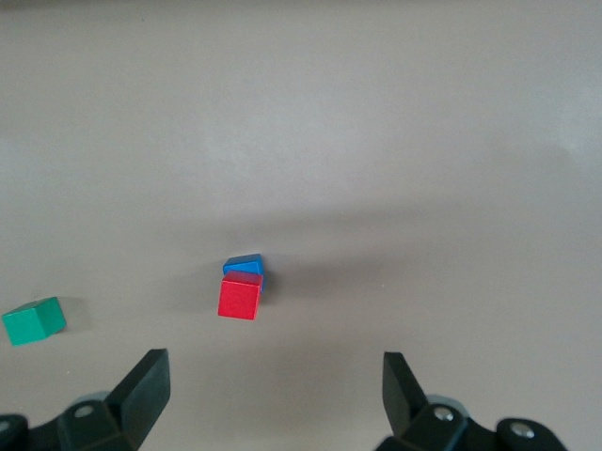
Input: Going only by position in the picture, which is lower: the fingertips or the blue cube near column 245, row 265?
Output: The fingertips
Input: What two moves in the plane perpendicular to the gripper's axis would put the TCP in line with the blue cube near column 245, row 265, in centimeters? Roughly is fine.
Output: 7 cm left; 4 cm down
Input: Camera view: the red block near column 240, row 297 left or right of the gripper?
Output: Left
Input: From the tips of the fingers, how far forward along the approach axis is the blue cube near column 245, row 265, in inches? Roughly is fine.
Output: 14 in
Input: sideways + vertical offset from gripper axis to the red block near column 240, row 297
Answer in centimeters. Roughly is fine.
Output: 7 cm left; 7 cm down
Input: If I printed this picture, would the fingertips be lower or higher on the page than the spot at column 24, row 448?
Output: Higher
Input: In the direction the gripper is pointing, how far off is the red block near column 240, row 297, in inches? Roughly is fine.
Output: 12 in
